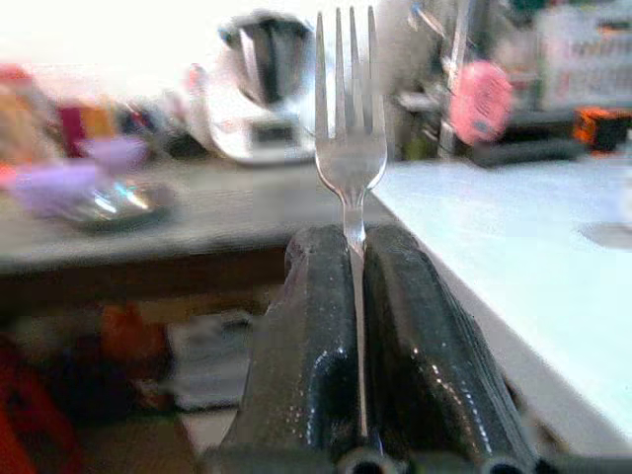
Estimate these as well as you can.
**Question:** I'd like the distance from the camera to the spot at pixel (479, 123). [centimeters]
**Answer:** That's 78.0 cm.

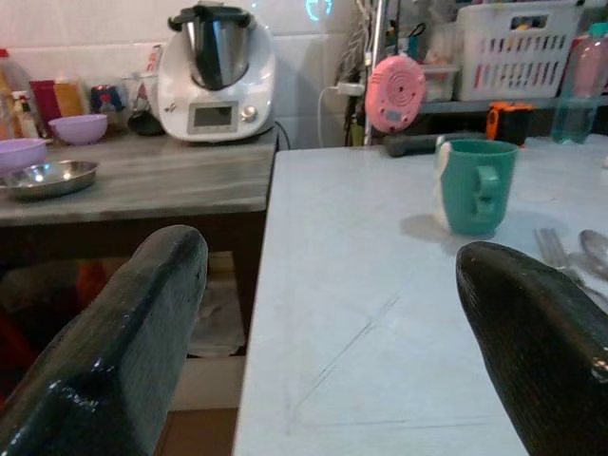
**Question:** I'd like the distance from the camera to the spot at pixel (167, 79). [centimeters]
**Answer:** That's 96.1 cm.

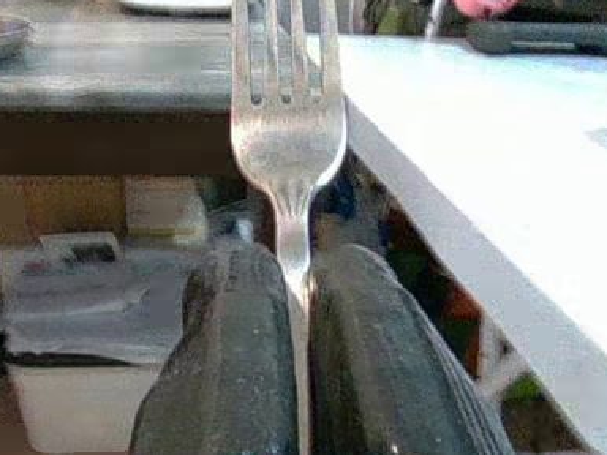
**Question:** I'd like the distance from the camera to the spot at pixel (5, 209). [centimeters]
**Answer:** That's 108.8 cm.

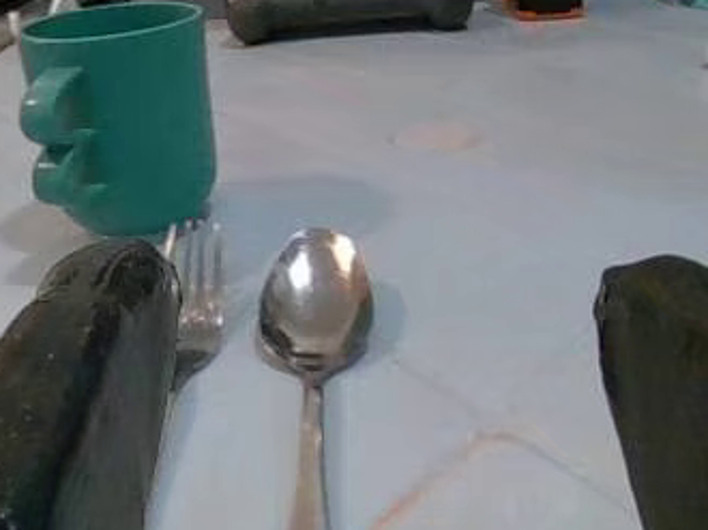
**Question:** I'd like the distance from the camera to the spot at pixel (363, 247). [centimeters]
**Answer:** That's 37.3 cm.

